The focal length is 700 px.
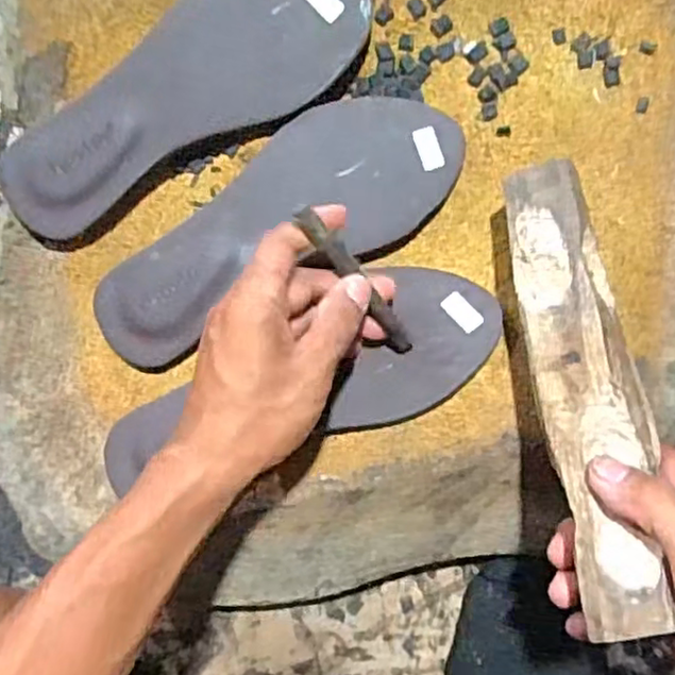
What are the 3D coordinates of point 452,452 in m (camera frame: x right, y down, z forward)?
(0.066, 0.066, 0.404)

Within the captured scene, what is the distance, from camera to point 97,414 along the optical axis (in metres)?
0.43

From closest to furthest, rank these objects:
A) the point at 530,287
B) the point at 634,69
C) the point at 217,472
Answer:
1. the point at 217,472
2. the point at 530,287
3. the point at 634,69

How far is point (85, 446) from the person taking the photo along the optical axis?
432mm

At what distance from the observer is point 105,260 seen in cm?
44.3

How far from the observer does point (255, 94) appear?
421mm

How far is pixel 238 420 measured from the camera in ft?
1.06

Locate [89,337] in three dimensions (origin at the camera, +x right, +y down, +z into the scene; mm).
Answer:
(-156, 0, 439)

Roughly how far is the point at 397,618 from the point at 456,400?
17.3cm

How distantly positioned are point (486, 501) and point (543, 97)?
0.805 feet

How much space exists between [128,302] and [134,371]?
0.04 m

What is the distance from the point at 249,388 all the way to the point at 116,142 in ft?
0.62

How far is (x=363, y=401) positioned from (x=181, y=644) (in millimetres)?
230

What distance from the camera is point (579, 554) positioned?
0.33 meters

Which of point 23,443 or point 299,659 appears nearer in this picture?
point 23,443

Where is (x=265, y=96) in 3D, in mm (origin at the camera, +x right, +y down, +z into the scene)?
(-44, -145, 421)

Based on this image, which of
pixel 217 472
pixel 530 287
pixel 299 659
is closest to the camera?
pixel 217 472

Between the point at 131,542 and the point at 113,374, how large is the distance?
0.520 ft

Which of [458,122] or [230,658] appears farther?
[230,658]

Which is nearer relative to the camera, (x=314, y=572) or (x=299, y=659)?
(x=314, y=572)

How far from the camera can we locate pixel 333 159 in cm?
42.2

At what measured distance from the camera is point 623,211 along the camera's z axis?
1.362 feet

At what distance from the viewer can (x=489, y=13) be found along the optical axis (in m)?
0.42
